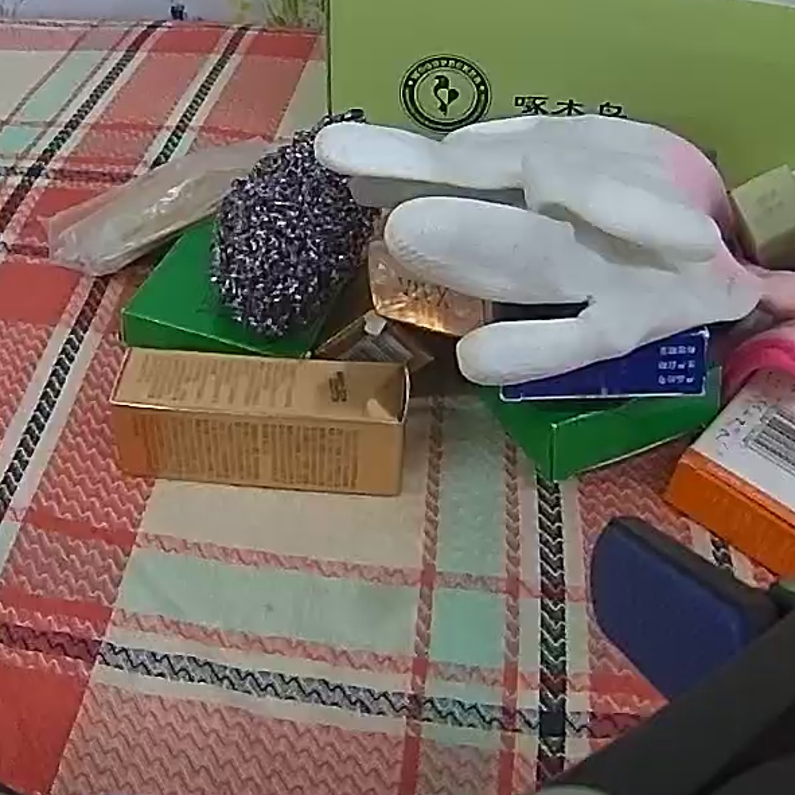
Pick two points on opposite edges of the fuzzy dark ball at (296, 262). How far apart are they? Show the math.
Actual size ≈ 5.9 cm
Edge pixels: (276, 149), (310, 335)
Size in pixels = √((310 − 276)² + (335 − 149)²) = 189 px
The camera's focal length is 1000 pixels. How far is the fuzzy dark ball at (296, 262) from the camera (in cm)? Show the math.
Distance from the camera = focal length × actual size / size in pixels = 1000 × 5.9 / 189 = 31.2 cm
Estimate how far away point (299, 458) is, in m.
0.277
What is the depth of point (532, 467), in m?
0.287
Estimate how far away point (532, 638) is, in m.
0.240
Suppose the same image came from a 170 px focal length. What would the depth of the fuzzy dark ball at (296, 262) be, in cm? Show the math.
Distance from the camera = focal length × actual size / size in pixels = 170 × 5.9 / 189 = 5.3 cm
